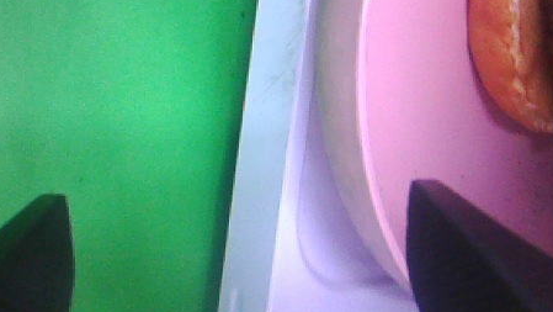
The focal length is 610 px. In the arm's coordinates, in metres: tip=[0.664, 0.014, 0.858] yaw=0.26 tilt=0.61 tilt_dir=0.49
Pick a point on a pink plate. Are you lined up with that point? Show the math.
Pink plate: pixel (409, 115)
Spot straight below the gripper: (43, 97)
Offset right in the picture ≈ 0.110 m
Offset up in the picture ≈ -0.008 m
Picture right, in the arm's axes = (cos(yaw), sin(yaw)) = (cos(0.26), sin(0.26)) = (0.966, 0.257)
Picture up, in the arm's axes = (-sin(yaw), cos(yaw)) = (-0.257, 0.966)
Move = offset right · picture right + offset up · picture up = 0.110 · (0.966, 0.257) + (-0.008) · (-0.257, 0.966) = (0.108, 0.021) m
New position = tip + move = (0.664, 0.014) + (0.108, 0.021) = (0.772, 0.035) m
Distance to move = √(0.108² + 0.021²) = 0.110 m
Lined up (within 0.02 m)? 0.110 ≥ 0.02, so no
